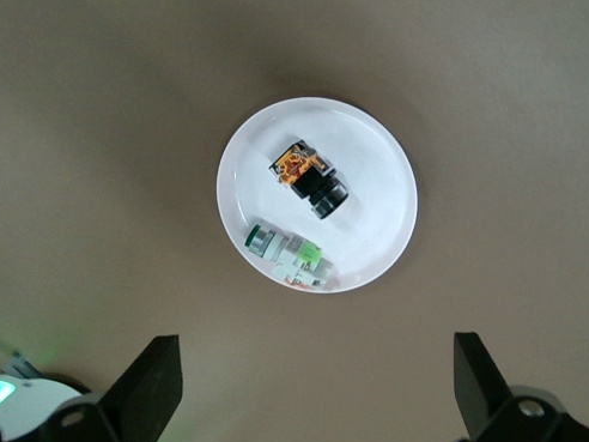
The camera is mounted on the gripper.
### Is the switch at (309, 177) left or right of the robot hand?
left

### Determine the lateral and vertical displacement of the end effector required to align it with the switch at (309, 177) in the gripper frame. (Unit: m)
left 0.020; up 0.028

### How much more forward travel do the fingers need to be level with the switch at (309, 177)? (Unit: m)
0.241

